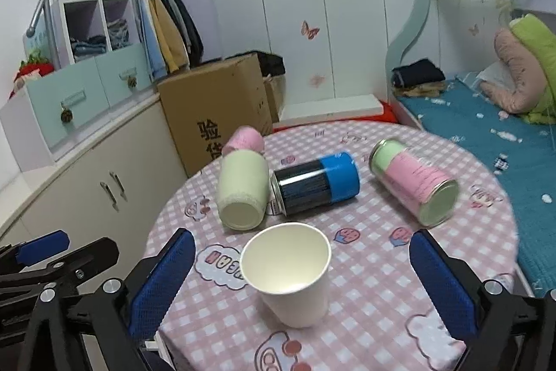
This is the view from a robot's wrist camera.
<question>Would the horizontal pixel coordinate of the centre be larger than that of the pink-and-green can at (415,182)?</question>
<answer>no</answer>
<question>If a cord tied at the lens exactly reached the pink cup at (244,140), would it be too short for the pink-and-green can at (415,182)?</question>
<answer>no</answer>
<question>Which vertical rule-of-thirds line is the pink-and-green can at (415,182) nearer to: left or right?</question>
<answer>right</answer>
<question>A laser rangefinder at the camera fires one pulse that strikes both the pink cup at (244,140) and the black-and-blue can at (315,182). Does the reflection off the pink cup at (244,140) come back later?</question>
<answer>yes</answer>
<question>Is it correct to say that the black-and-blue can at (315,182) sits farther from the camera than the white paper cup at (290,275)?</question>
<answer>yes</answer>
